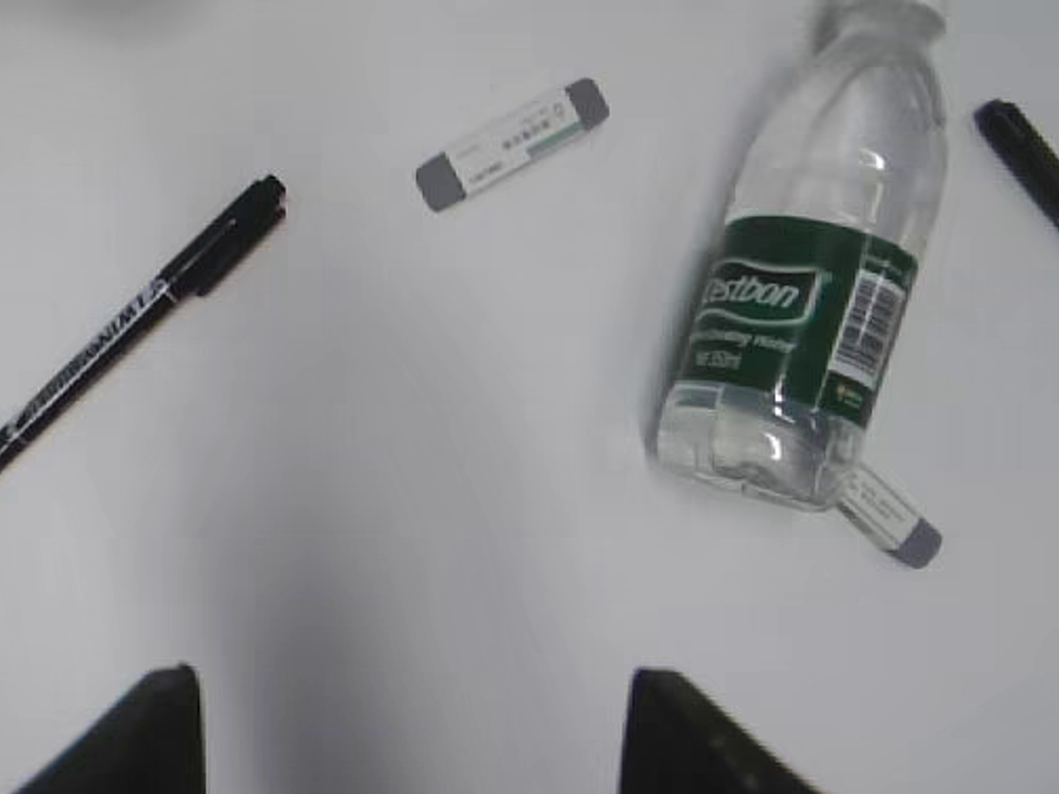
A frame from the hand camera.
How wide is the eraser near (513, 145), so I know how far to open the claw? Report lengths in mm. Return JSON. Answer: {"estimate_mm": 18}
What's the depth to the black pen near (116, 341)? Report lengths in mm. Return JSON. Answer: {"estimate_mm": 321}
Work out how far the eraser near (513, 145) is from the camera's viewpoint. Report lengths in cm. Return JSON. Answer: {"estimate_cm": 33.5}
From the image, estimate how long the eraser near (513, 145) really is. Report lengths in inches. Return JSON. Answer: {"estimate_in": 2.6}
